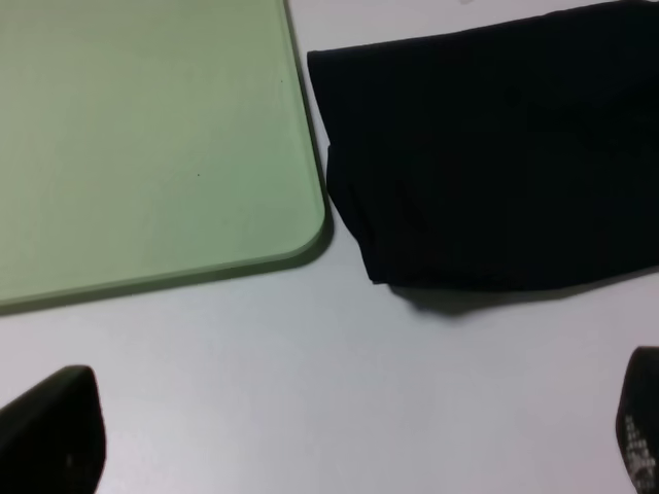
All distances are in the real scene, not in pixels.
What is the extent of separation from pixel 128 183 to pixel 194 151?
5.3cm

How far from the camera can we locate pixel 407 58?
0.493 metres

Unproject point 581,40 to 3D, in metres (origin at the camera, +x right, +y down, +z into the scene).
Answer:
(0.195, -0.156, 0.487)

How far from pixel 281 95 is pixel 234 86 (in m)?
0.040

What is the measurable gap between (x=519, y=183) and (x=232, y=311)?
21.2cm

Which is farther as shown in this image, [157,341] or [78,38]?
[78,38]

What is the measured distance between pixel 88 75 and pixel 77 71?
0.011 m

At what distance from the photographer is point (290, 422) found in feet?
1.195

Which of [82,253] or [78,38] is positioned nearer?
[82,253]

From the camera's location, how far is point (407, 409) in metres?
0.365

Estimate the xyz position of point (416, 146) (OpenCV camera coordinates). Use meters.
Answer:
(0.063, -0.069, 0.446)

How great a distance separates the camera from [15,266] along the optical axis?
0.427m

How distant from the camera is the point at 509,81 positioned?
47.1cm

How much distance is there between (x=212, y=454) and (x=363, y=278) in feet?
0.467

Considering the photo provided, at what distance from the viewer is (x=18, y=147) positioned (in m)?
0.484

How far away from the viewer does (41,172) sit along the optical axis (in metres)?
0.470

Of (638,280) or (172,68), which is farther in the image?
(172,68)

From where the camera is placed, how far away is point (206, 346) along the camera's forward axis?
392 mm

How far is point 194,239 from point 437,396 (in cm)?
19.2

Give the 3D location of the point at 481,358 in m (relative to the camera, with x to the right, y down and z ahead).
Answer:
(0.092, 0.070, 0.379)

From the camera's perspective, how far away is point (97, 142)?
0.483 meters
